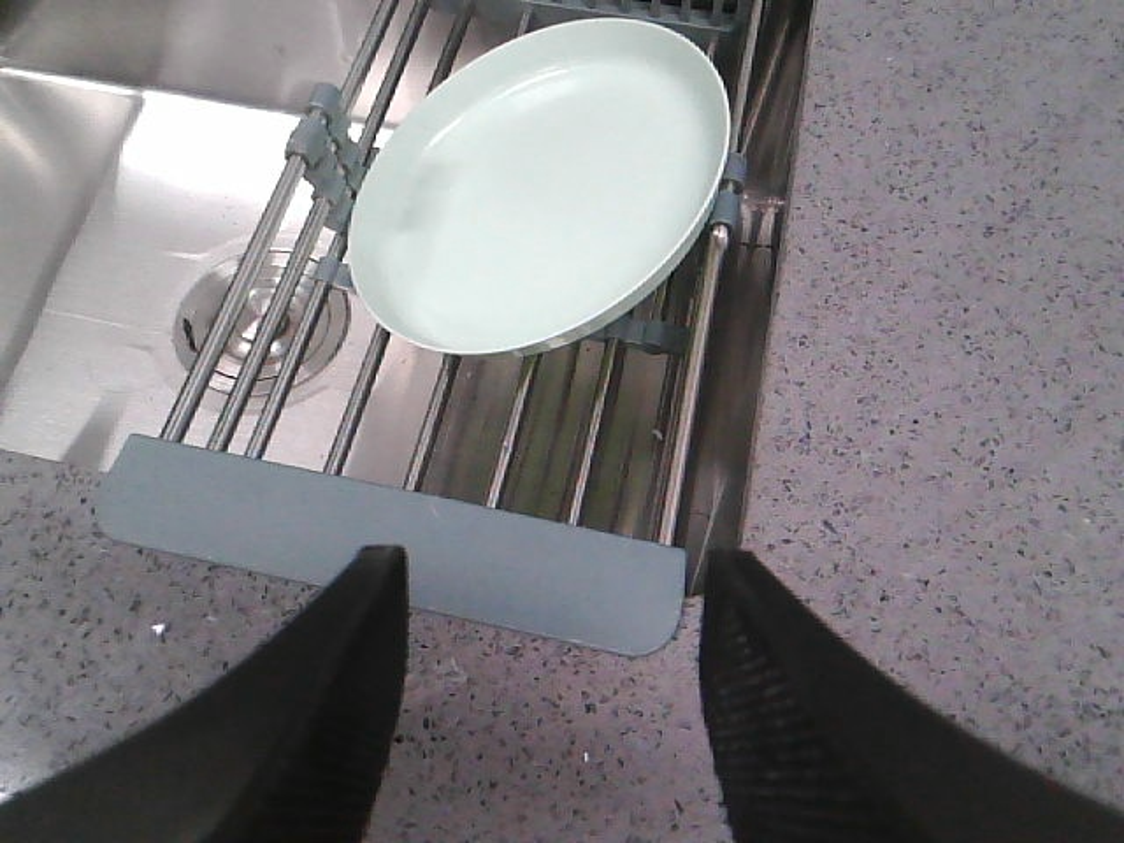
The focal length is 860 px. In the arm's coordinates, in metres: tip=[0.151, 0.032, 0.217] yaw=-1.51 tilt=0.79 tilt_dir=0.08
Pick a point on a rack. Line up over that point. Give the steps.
Rack: at (457, 559)
Spot straight below the gripper: (563, 698)
Error right in the image ≈ -0.035 m
Error up in the image ≈ 0.042 m
Image right, in the arm's axes = (cos(yaw), sin(yaw)) = (cos(-1.51), sin(-1.51)) = (0.061, -0.998)
Image up, in the arm's axes = (-sin(yaw), cos(yaw)) = (0.998, 0.061)
Move = error right * image right + error up * image up = -0.035 * (0.061, -0.998) + 0.042 * (0.998, 0.061) = (0.040, 0.037) m
New position = tip + move = (0.151, 0.032) + (0.040, 0.037) = (0.191, 0.069) m
Length of the move = sqrt(0.040^2 + 0.037^2) = 0.054 m
Lined up already (within 0.02 m)? 0.054 >= 0.02, so no
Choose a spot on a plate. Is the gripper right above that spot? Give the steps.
Plate: at (540, 178)
Spot straight below the gripper: (563, 698)
Error right in the image ≈ -0.013 m
Error up in the image ≈ 0.244 m
Image right, in the arm's axes = (cos(yaw), sin(yaw)) = (cos(-1.51), sin(-1.51)) = (0.061, -0.998)
Image up, in the arm's axes = (-sin(yaw), cos(yaw)) = (0.998, 0.061)
Move = error right * image right + error up * image up = -0.013 * (0.061, -0.998) + 0.244 * (0.998, 0.061) = (0.243, 0.028) m
New position = tip + move = (0.151, 0.032) + (0.243, 0.028) = (0.394, 0.060) m
Length of the move = sqrt(0.243^2 + 0.028^2) = 0.245 m
Lined up (within 0.02 m)? 0.245 >= 0.02, so no
